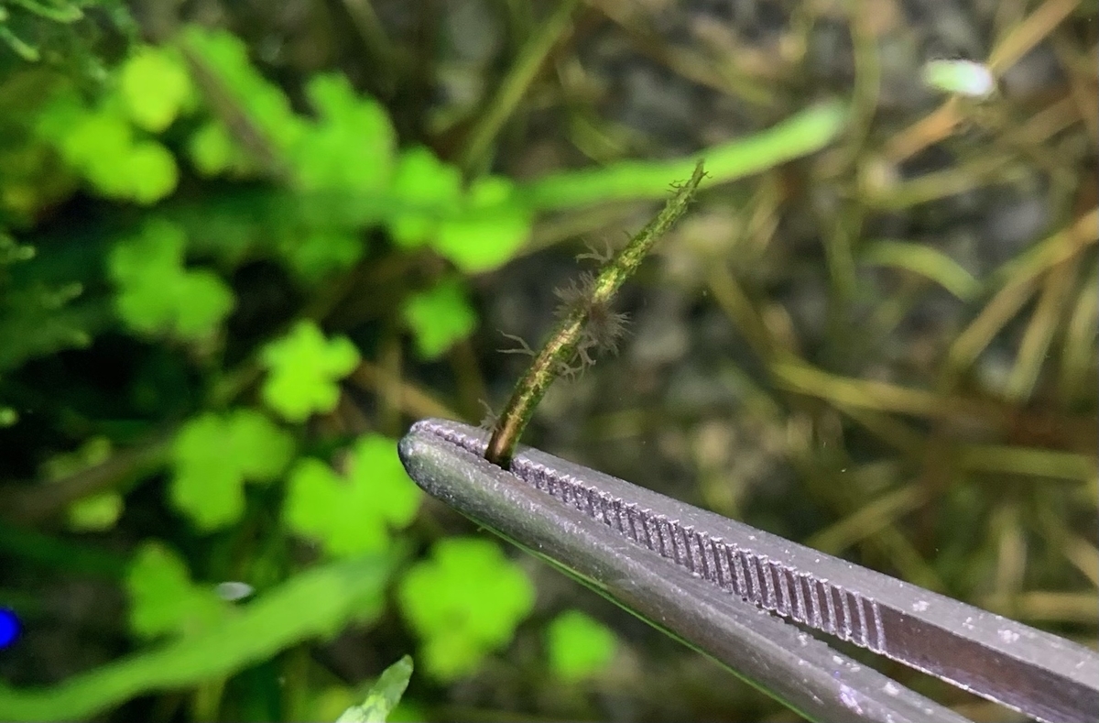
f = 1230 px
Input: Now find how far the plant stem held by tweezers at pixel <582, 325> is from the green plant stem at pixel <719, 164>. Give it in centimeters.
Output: ~3.6 cm.
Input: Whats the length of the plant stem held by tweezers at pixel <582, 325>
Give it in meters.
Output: ~0.018 m.
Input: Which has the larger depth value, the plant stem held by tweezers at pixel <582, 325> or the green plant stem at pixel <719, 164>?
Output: The green plant stem.
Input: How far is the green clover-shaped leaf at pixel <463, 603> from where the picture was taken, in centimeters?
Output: ~9.1 cm.
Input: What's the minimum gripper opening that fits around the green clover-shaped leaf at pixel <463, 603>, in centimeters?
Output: ~1.1 cm.
